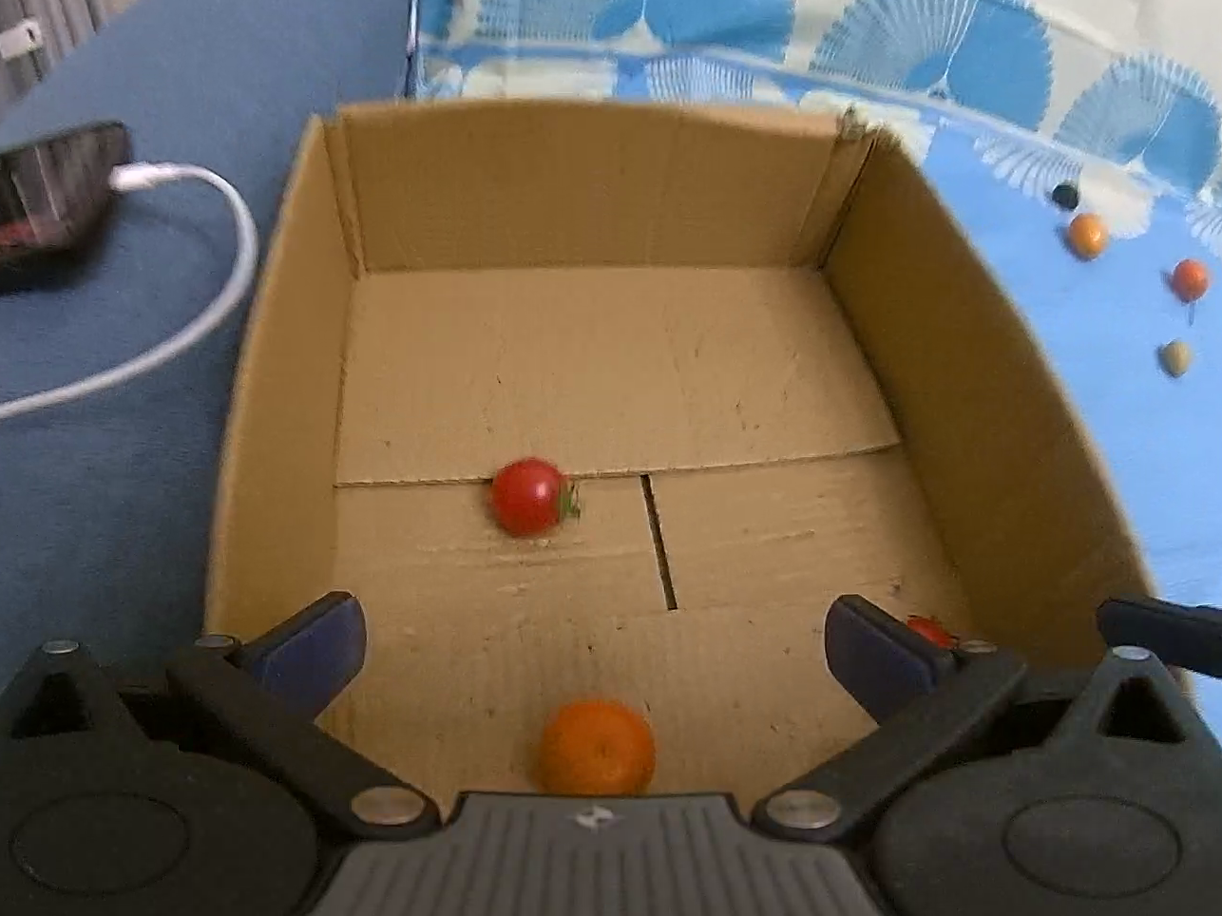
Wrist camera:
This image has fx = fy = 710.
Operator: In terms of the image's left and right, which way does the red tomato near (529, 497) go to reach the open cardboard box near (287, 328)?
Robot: left
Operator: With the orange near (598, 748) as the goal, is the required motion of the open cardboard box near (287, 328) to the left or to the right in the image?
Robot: right
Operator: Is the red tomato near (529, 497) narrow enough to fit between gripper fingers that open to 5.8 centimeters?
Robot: yep
